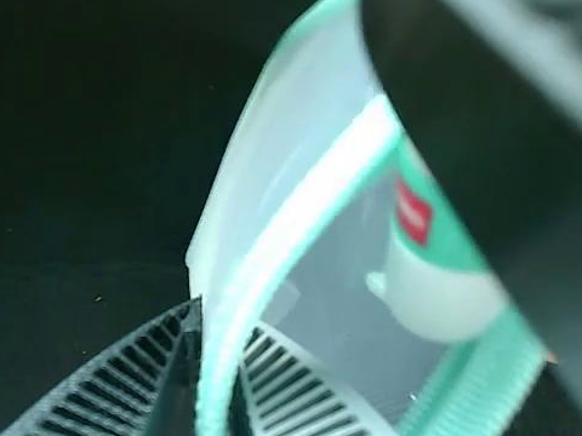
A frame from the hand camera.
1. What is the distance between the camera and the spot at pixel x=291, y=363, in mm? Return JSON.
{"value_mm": 101}
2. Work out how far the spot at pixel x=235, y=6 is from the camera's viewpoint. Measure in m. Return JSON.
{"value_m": 0.265}
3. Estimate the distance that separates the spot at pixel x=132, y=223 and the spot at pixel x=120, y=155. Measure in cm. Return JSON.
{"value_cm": 3.3}
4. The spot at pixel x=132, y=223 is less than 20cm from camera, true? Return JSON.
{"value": false}
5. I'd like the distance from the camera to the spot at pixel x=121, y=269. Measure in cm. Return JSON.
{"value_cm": 26.0}
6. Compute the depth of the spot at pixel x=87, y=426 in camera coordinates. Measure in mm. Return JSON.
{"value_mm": 85}
